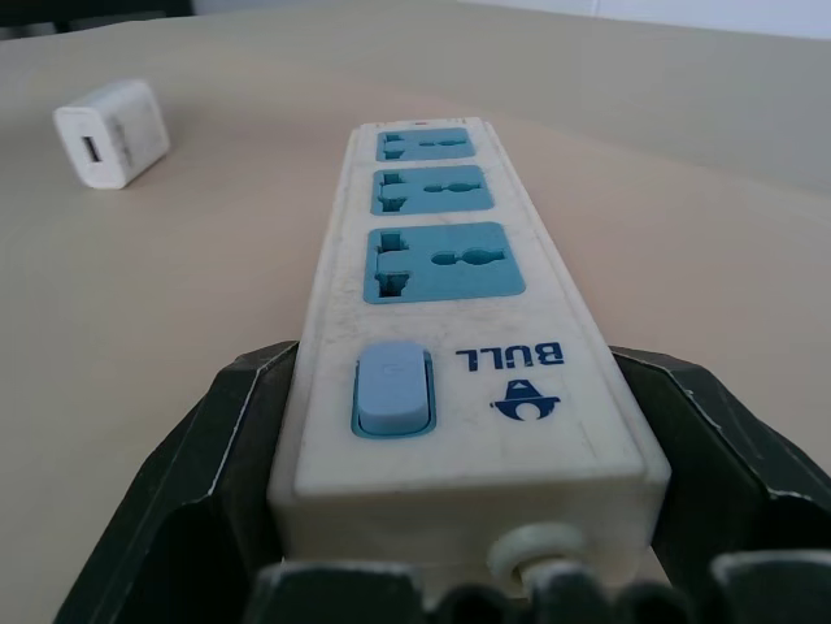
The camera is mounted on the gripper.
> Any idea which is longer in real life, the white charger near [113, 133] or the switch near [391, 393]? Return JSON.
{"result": "white charger"}
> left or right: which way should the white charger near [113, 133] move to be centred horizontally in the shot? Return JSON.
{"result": "right"}
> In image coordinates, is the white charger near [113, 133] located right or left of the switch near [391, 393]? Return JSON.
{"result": "left"}
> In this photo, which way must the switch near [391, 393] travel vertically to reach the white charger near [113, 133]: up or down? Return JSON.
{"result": "up"}
